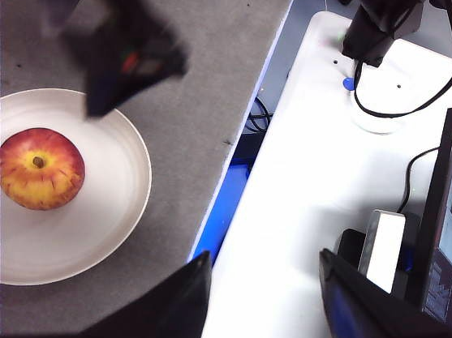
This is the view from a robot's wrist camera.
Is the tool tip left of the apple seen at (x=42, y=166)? no
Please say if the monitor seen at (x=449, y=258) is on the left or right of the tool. right
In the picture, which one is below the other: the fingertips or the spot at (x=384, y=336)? the spot at (x=384, y=336)
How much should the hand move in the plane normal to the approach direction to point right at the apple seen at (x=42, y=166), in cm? 19.7 cm left, 2.5 cm down
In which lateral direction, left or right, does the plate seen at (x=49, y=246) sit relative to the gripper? left
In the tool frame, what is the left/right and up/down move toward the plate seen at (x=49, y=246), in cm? 20.4 cm left, 10.3 cm down
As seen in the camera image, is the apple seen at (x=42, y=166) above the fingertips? yes
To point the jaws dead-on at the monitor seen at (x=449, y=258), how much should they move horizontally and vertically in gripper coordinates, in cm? 15.7 cm right, 9.5 cm down
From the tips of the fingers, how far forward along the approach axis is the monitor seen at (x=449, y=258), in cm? approximately 15.9 cm
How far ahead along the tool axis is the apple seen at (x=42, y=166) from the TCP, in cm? approximately 19.9 cm
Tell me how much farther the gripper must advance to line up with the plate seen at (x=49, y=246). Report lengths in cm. approximately 19.4 cm
